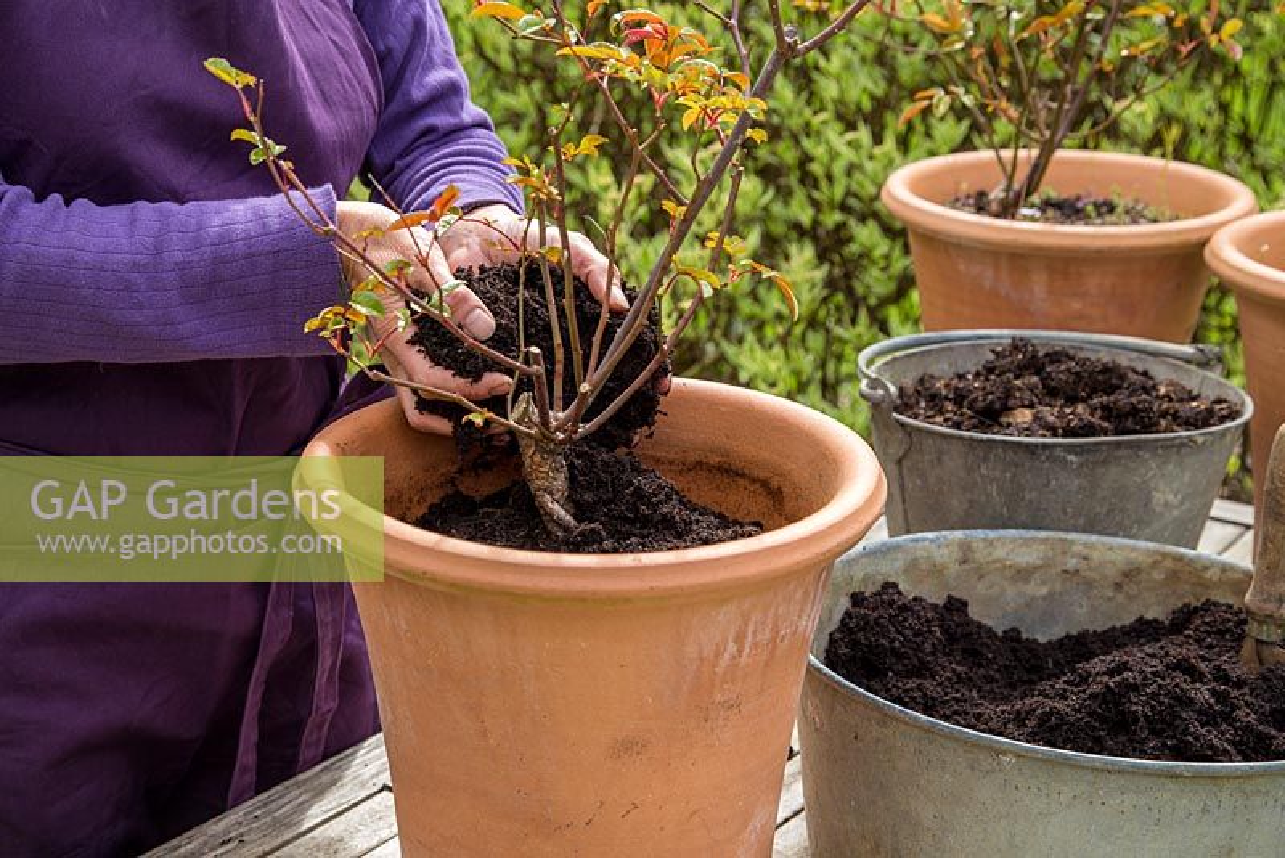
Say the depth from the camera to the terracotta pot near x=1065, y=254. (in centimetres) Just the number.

209.6

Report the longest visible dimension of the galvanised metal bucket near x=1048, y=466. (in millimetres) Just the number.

286

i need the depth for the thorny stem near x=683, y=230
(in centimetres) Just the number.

140.1

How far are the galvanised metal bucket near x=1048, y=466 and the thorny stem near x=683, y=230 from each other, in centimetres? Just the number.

54.0

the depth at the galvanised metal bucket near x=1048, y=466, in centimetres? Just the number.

182.4

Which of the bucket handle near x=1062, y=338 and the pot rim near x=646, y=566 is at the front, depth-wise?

pot rim

